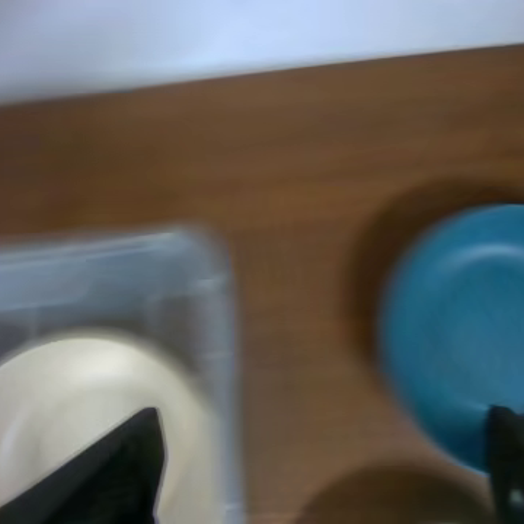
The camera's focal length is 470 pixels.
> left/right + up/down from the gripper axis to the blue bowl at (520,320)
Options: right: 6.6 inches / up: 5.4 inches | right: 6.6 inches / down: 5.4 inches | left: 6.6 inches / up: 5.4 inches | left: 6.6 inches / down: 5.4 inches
right: 6.6 inches / down: 5.4 inches
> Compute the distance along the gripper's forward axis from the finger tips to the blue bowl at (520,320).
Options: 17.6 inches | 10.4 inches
10.4 inches
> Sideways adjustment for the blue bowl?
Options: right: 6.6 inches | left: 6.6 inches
right: 6.6 inches
